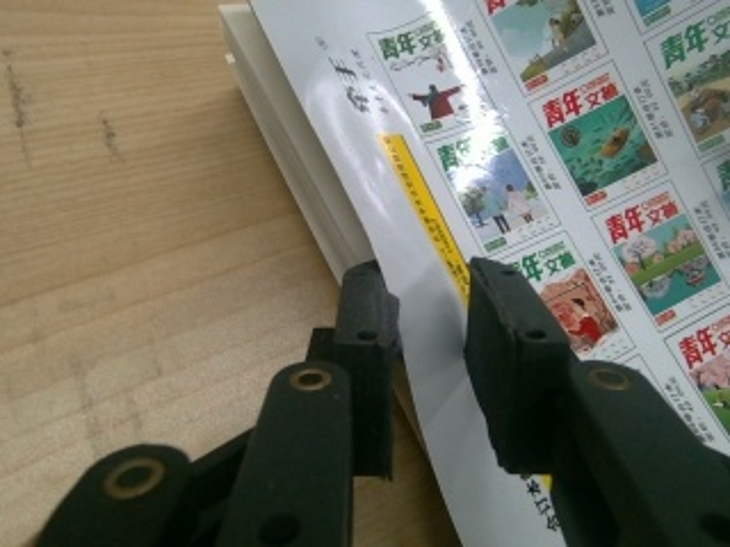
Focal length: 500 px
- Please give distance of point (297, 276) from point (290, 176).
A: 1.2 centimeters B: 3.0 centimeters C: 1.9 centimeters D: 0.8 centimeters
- B
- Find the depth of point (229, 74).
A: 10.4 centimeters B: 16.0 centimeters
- B
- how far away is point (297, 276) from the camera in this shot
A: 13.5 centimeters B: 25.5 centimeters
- A
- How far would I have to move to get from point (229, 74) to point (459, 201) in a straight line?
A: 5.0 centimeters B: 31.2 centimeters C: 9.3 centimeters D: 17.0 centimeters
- C
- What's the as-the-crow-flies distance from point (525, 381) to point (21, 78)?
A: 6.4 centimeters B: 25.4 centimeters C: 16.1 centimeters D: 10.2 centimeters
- C
